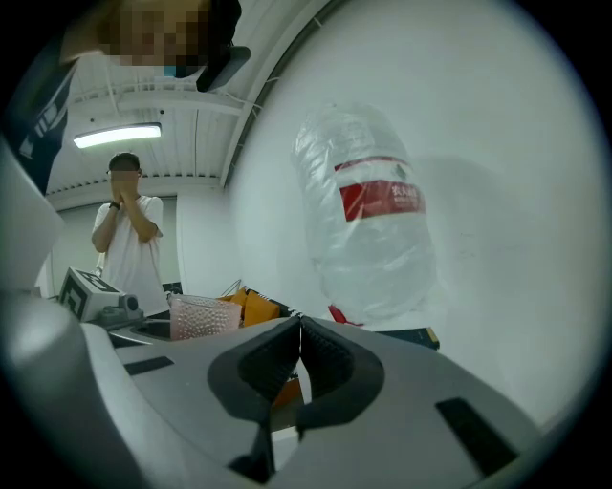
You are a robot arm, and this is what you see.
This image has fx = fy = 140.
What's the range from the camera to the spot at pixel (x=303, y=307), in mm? 864 millimeters.
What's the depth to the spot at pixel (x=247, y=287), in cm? 196.4 centimeters.
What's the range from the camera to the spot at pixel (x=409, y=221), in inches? 7.5 inches.
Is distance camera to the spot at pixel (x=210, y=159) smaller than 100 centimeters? Nope.
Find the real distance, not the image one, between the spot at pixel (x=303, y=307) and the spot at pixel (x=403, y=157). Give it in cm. 87.6 centimeters.
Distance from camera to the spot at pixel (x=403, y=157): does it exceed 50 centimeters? Nope.
